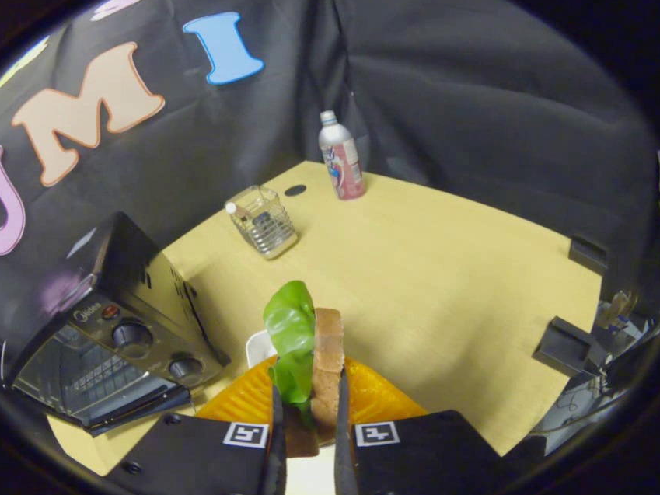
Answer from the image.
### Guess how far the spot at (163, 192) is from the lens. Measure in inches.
About 21.4 inches.

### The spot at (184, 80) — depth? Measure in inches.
16.6 inches or so.

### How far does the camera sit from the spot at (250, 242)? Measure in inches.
About 15.2 inches from the camera.

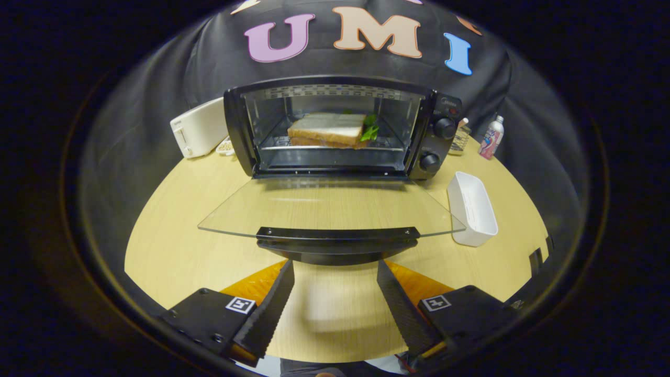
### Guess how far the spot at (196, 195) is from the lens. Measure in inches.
About 10.7 inches.

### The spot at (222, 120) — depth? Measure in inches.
15.8 inches or so.

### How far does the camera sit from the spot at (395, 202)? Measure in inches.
About 10.4 inches from the camera.

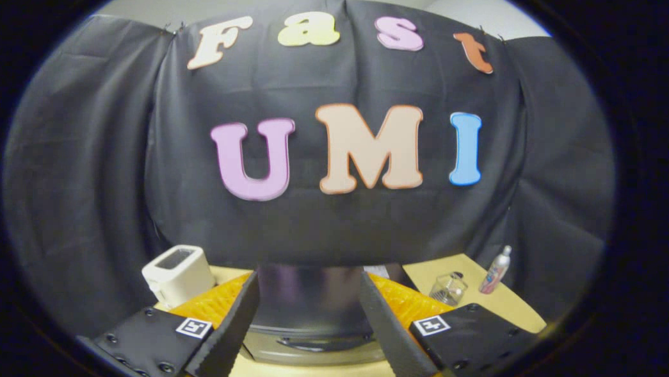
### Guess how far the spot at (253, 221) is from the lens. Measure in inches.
About 27.2 inches.

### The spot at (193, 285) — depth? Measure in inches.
16.0 inches or so.

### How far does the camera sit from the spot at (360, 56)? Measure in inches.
About 23.9 inches from the camera.

